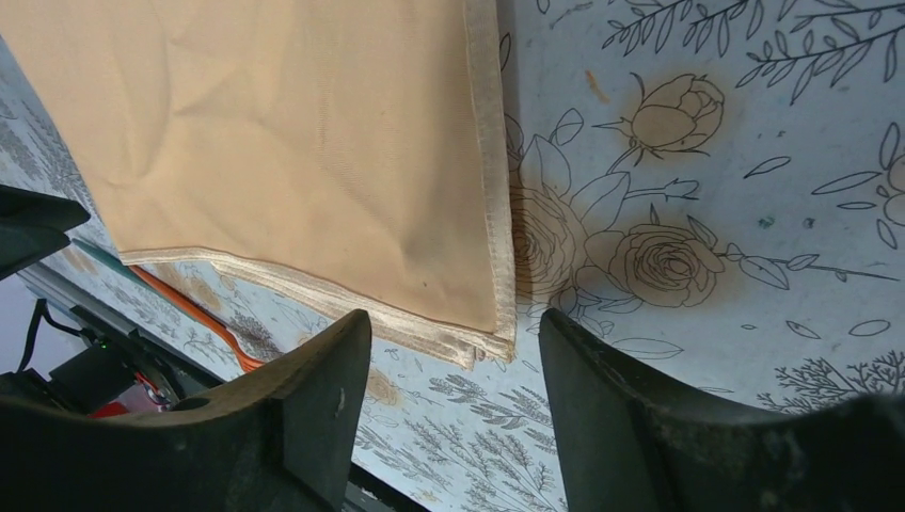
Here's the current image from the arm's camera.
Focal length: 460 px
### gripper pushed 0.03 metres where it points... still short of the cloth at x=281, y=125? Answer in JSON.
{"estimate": true}

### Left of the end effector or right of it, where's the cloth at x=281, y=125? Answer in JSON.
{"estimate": "left"}

